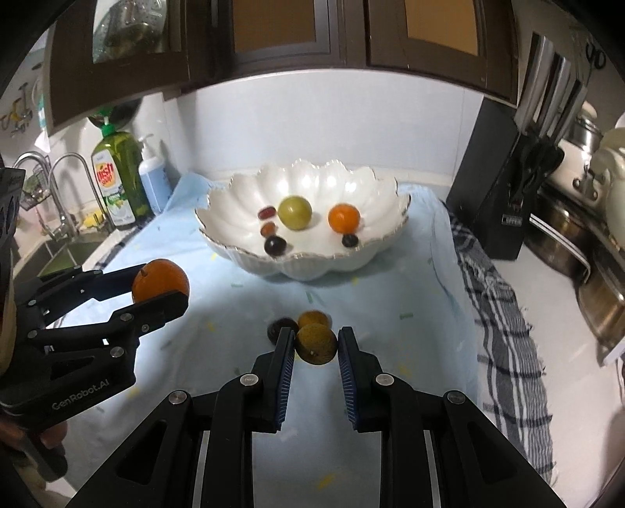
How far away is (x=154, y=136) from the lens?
15.01 inches

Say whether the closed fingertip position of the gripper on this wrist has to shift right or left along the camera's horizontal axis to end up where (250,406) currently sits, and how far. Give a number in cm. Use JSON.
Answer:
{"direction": "left", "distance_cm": 2.2}

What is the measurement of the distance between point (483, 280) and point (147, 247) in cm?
51.4

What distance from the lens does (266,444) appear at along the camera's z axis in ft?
0.458

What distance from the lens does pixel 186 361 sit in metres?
0.193

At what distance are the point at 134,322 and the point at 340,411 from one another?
0.151m

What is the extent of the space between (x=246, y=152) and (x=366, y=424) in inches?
18.49

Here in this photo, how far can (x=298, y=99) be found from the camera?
33.9 centimetres

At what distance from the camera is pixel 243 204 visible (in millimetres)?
369

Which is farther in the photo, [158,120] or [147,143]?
[147,143]

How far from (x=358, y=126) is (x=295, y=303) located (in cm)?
32.3

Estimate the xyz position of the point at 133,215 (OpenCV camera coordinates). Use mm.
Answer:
(-393, -114, 400)

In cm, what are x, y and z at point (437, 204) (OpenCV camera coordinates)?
(19.9, -10.6, 34.9)

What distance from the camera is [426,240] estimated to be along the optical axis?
317 millimetres

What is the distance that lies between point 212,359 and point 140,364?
87 millimetres

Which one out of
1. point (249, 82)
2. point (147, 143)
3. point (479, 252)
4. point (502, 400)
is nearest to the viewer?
point (502, 400)

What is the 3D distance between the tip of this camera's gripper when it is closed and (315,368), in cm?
7.6

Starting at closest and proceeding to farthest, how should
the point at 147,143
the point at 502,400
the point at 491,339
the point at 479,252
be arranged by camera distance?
the point at 502,400, the point at 491,339, the point at 479,252, the point at 147,143

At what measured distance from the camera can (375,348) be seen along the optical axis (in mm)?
198

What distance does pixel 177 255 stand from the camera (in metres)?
0.314

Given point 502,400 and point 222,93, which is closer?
point 502,400

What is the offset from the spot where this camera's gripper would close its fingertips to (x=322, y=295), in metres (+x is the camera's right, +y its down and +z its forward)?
(0.006, -0.009, 0.122)

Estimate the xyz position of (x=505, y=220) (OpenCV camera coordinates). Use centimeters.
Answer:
(26.3, -6.6, 25.3)

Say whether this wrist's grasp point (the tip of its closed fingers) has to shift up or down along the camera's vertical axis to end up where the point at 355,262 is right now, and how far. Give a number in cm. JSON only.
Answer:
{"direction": "up", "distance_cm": 4.3}

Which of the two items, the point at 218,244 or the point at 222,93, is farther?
the point at 222,93

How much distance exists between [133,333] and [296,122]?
40.6cm

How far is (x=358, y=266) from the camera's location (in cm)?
24.0
